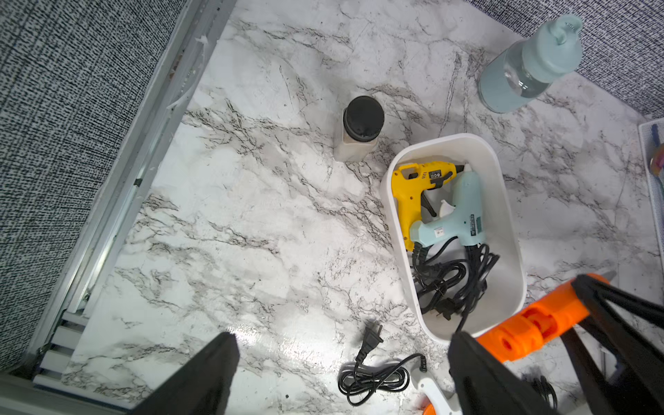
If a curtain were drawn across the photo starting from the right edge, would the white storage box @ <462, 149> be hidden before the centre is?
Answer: yes
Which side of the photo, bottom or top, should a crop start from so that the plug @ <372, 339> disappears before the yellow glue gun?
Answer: bottom
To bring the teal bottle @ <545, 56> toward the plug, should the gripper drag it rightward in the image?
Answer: no
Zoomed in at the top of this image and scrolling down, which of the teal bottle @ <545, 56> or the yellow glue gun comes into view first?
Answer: the teal bottle
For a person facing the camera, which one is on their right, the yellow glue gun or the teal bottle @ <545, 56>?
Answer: the yellow glue gun
